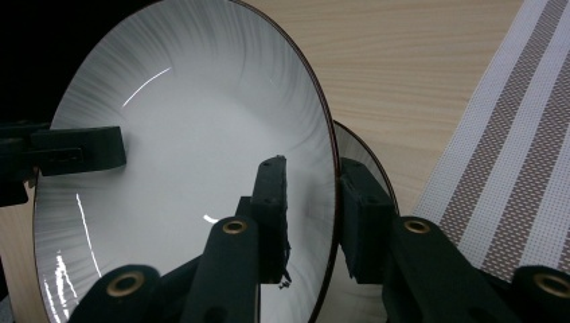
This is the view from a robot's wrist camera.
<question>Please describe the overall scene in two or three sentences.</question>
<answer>A large, glossy white plate with a thin dark rim is tilted up in front of the camera, with its edge between the gripper's two fingers. A second plate is partly visible behind it, above a light wooden surface. A striped woven mat lies at the right, and a black object reaches the plate from the left.</answer>
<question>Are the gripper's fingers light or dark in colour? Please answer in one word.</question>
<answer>Dark</answer>
<question>I'm trying to tell which is farther from the camera, the surface at x=398, y=191 or the surface at x=339, y=26. Tell me briefly.</question>
<answer>Farther: the surface at x=339, y=26</answer>
<question>From the camera, how far is the surface at x=471, y=163 in metres? Tell me briefly.</question>
<answer>0.162 metres.</answer>
<question>Depth reading at the surface at x=336, y=306 in metres? Answer in a sentence.</question>
<answer>The camera is 0.140 metres from the surface at x=336, y=306.</answer>
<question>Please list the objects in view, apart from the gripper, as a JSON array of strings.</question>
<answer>["white plate with a dark rim", "second plate, partly hidden", "light wooden surface", "striped woven mat", "black object at the left edge"]</answer>
<question>Estimate how far from the lens the plate at x=187, y=101 is. Give it in metres. Tell me briefly.</question>
<answer>Approximately 0.164 metres.</answer>
